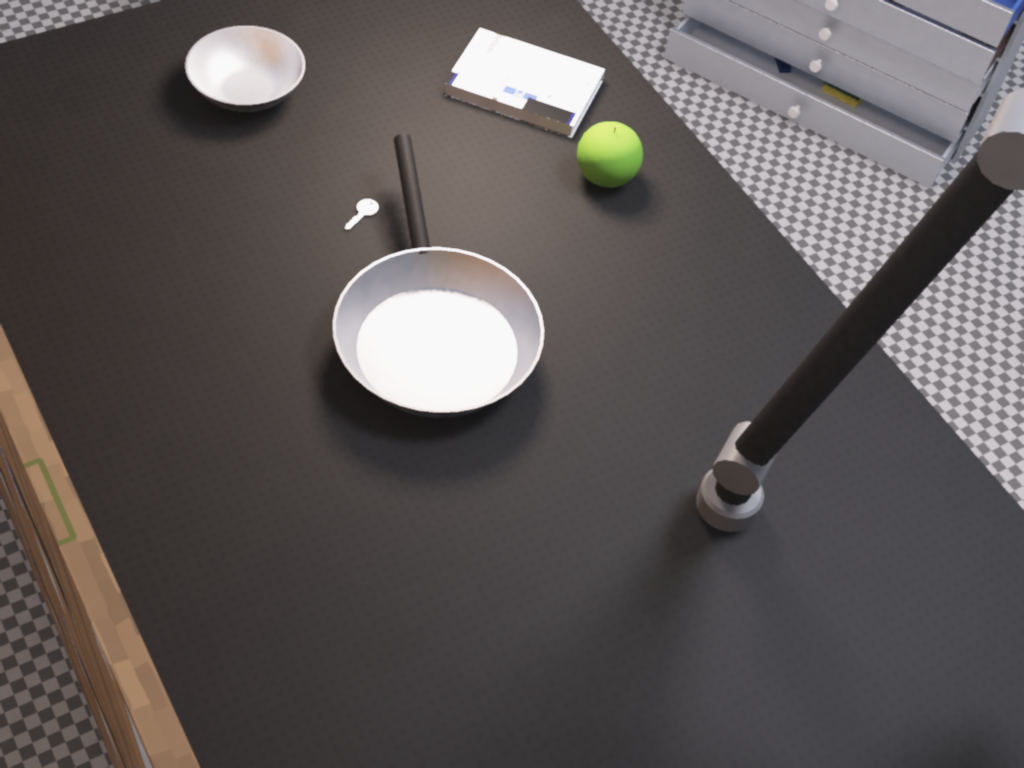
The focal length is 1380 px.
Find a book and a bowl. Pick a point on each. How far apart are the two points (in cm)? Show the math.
Book: pixel (524, 82), depth ~ 186.9 cm
Bowl: pixel (245, 67), depth ~ 186.1 cm
Gap in the image plane ~ 37.6 cm
Depth gap = 186.9 - 186.1 = 0.8 cm
Straight-line distance = sqrt(gap in the image plane**2 + depth gap**2) = sqrt(37.6**2 + 0.8**2) = 37.6 cm
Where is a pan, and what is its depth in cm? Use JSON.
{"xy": [436, 321], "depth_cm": 163.1}
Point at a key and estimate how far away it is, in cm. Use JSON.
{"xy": [363, 211], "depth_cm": 172.6}
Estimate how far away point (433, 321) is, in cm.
163.1
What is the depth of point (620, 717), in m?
1.360
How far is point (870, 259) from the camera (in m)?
3.033
